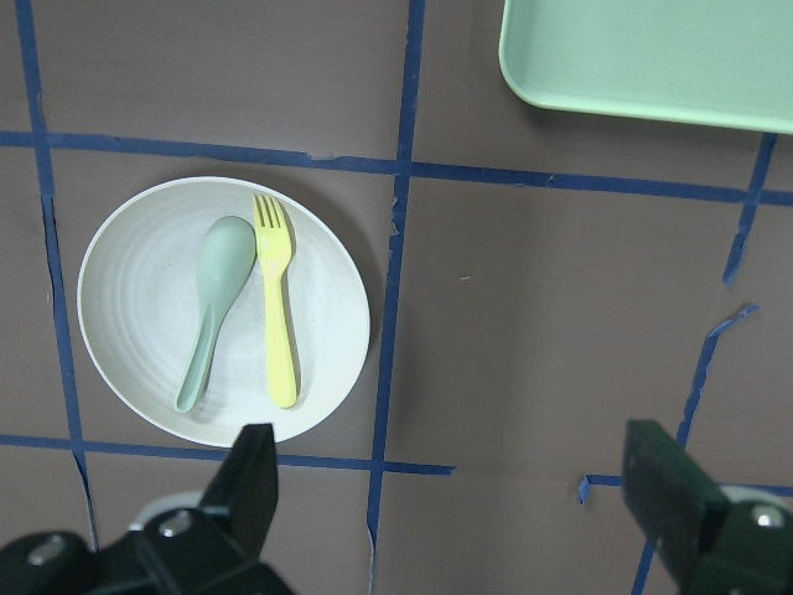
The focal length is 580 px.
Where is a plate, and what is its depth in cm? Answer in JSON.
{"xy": [136, 285], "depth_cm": 40.3}
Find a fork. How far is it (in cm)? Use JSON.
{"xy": [274, 242], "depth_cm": 39.2}
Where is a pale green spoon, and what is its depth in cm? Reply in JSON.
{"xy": [227, 257], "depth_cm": 39.1}
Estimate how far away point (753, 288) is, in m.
0.416
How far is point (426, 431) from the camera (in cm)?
45.5
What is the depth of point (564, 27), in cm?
35.7
